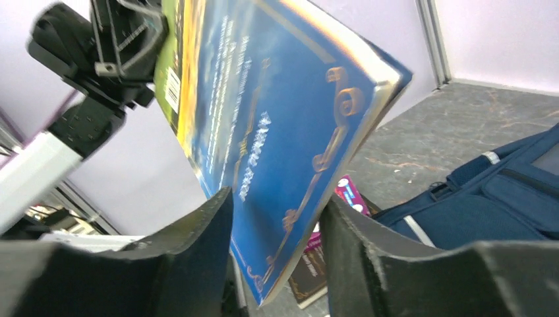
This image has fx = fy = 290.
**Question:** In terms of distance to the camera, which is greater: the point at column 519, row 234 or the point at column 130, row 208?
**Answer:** The point at column 130, row 208

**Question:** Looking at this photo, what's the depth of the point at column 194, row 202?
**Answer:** About 79.8 cm

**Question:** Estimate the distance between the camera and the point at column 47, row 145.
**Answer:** About 34.6 cm

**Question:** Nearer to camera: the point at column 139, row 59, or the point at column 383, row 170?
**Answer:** The point at column 139, row 59

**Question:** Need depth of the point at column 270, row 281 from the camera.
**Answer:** About 14.0 cm

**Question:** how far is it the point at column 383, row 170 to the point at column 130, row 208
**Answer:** About 64.9 cm

